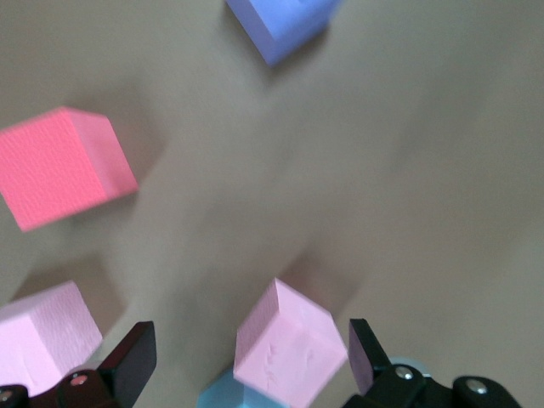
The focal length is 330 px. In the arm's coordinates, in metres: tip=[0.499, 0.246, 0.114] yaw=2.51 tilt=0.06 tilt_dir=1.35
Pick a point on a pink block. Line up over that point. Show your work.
Pink block: at (290, 344)
Spot straight below the gripper: (256, 251)
Error right in the picture ≈ 0.024 m
Error up in the picture ≈ -0.053 m
Picture right, in the arm's axes = (cos(yaw), sin(yaw)) = (cos(2.51), sin(2.51)) = (-0.807, 0.590)
Picture up, in the arm's axes = (-sin(yaw), cos(yaw)) = (-0.590, -0.807)
Move = error right * picture right + error up * picture up = 0.024 * (-0.807, 0.590) + (-0.053) * (-0.590, -0.807) = (0.012, 0.057) m
Target = tip + move = (0.499, 0.246) + (0.012, 0.057) = (0.511, 0.303) m
Distance to move = sqrt(0.012^2 + 0.057^2) = 0.058 m
Lined up before moving (within 0.02 m)? 0.058 >= 0.02, so no
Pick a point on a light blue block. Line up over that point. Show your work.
Light blue block: at (278, 25)
Spot straight below the gripper: (256, 251)
Error right in the picture ≈ 0.017 m
Error up in the picture ≈ 0.161 m
Picture right, in the arm's axes = (cos(yaw), sin(yaw)) = (cos(2.51), sin(2.51)) = (-0.807, 0.590)
Picture up, in the arm's axes = (-sin(yaw), cos(yaw)) = (-0.590, -0.807)
Move = error right * picture right + error up * picture up = 0.017 * (-0.807, 0.590) + 0.161 * (-0.590, -0.807) = (-0.109, -0.120) m
Target = tip + move = (0.499, 0.246) + (-0.109, -0.120) = (0.390, 0.126) m
Distance to move = sqrt((-0.109)^2 + (-0.120)^2) = 0.162 m
Lined up before moving (within 0.02 m)? 0.162 >= 0.02, so no
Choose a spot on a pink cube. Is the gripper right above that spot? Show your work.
Pink cube: at (49, 335)
Spot straight below the gripper: (256, 251)
Error right in the picture ≈ -0.151 m
Error up in the picture ≈ -0.045 m
Picture right, in the arm's axes = (cos(yaw), sin(yaw)) = (cos(2.51), sin(2.51)) = (-0.807, 0.590)
Picture up, in the arm's axes = (-sin(yaw), cos(yaw)) = (-0.590, -0.807)
Move = error right * picture right + error up * picture up = -0.151 * (-0.807, 0.590) + (-0.045) * (-0.590, -0.807) = (0.148, -0.053) m
Target = tip + move = (0.499, 0.246) + (0.148, -0.053) = (0.647, 0.193) m
Distance to move = sqrt(0.148^2 + (-0.053)^2) = 0.157 m
Lined up (within 0.02 m)? 0.157 >= 0.02, so no
